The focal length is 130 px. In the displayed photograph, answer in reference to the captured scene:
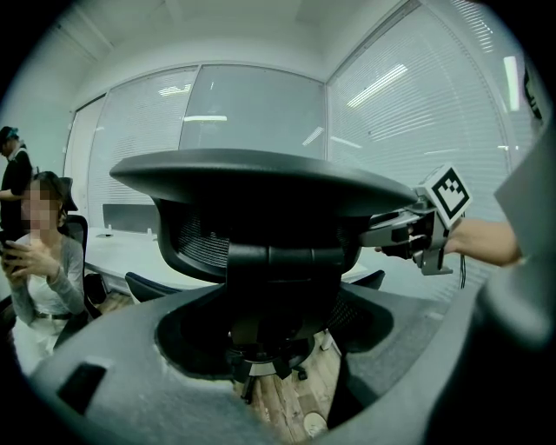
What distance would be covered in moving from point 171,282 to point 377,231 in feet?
2.184

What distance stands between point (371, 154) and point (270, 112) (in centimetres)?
86.6

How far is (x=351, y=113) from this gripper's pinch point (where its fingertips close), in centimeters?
118.1

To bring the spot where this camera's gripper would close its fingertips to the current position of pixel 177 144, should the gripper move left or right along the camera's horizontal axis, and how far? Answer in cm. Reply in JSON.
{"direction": "left", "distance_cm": 81.7}

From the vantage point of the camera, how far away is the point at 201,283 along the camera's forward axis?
17.49 inches

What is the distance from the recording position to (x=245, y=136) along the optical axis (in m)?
0.928

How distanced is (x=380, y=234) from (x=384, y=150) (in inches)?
28.02

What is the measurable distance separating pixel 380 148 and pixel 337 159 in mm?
389

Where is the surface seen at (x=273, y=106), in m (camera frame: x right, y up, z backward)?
(-0.049, 0.990, -0.928)

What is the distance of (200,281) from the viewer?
0.458 metres

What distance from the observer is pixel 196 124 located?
0.819 m

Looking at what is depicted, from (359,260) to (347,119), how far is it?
102.4cm

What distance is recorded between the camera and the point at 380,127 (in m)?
0.547

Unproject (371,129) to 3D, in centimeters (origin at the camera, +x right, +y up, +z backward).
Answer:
(56.5, 55.4, -60.9)

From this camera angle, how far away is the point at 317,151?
1.078m

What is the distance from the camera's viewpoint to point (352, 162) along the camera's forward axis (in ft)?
2.608

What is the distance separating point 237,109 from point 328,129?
2.684 feet

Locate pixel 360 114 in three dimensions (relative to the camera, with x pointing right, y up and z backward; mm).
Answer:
(556, 721, -658)

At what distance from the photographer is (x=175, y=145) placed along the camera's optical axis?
80.6 cm

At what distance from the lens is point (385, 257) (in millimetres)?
560
